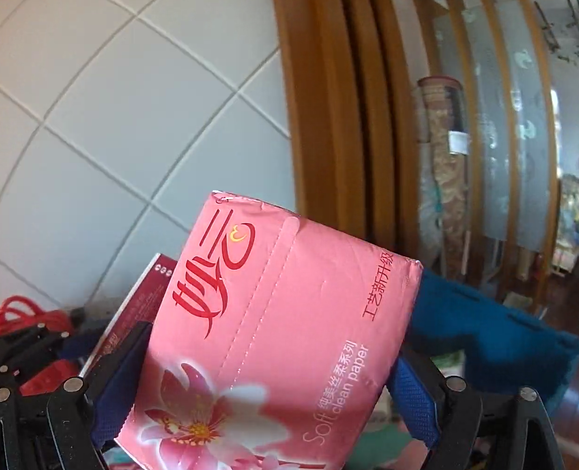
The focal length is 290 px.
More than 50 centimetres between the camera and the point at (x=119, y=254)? Yep.
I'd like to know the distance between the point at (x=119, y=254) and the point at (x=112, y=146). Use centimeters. 31.1 centimetres.
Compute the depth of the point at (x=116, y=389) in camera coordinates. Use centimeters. 6.8 centimetres.
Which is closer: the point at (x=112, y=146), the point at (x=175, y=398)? The point at (x=175, y=398).
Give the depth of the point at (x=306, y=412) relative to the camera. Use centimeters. 8.1 centimetres.
